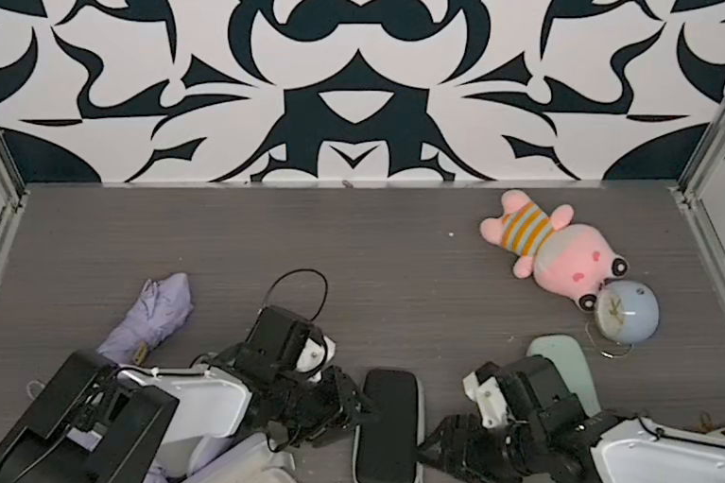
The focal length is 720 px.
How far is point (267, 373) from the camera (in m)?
0.785
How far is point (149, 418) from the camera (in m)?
0.516
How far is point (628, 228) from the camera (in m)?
1.209
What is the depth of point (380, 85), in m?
1.124
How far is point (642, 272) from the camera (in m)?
1.130
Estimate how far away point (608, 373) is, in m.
1.012
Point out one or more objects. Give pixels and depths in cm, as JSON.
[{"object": "blue round alarm clock", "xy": [628, 312], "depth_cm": 97.4}, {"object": "pink plush pig toy", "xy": [575, 262], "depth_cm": 104.8}]
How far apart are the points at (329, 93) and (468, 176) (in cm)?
30.9
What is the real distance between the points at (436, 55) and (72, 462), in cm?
80.8
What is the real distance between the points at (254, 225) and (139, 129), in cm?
24.9
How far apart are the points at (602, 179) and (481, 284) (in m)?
0.352
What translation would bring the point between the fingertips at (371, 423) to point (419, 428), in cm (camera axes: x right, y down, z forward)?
6.1, 0.4, -0.8
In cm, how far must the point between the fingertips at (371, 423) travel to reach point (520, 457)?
21.7
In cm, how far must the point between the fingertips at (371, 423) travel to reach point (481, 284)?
30.9
